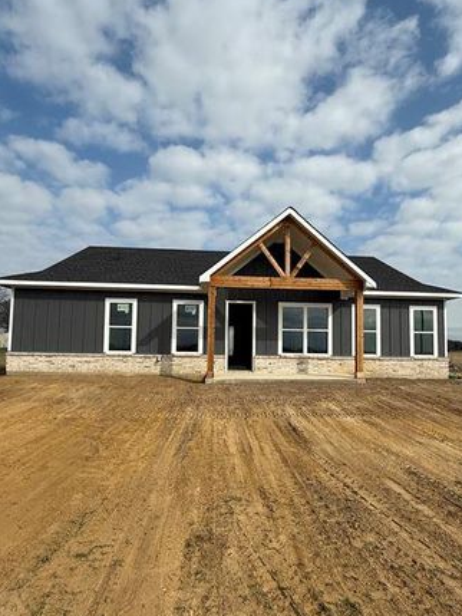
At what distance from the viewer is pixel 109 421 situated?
8.30m

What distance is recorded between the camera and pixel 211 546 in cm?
354

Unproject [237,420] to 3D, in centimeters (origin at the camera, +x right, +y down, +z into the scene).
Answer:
(14, 225, 841)

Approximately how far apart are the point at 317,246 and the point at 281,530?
1118cm

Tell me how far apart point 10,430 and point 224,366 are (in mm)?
8475

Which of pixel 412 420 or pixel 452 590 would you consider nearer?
pixel 452 590

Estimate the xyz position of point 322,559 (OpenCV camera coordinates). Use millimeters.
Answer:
(737, 2028, 3317)

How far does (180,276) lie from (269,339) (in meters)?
4.13

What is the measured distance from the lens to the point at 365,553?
11.2 ft

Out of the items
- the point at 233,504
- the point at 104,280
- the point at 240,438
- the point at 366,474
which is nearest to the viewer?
the point at 233,504

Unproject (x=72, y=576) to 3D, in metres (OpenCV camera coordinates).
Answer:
(-1.17, 2.00, 3.14)

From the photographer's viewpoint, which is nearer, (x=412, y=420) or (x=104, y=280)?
(x=412, y=420)

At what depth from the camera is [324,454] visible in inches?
243

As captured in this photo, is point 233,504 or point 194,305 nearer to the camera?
point 233,504

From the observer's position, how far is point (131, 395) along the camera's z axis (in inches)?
437

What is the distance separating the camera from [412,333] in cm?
1606

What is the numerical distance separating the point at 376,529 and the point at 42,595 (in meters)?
2.80

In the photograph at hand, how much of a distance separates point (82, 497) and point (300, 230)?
11.1 metres

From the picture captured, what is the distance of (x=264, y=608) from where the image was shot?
9.07 feet

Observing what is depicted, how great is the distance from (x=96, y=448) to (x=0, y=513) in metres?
2.25

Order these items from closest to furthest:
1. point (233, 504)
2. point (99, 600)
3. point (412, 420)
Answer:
point (99, 600)
point (233, 504)
point (412, 420)

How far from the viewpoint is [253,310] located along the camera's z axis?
15.6 meters

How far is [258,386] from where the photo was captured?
1265 centimetres
